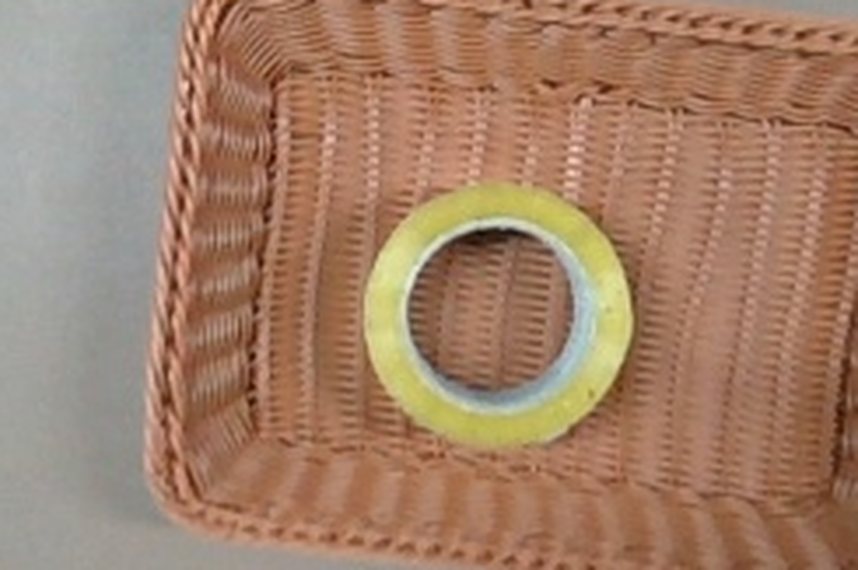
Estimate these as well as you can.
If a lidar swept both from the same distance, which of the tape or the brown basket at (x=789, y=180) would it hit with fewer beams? the tape
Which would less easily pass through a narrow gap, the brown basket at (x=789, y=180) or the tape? the brown basket
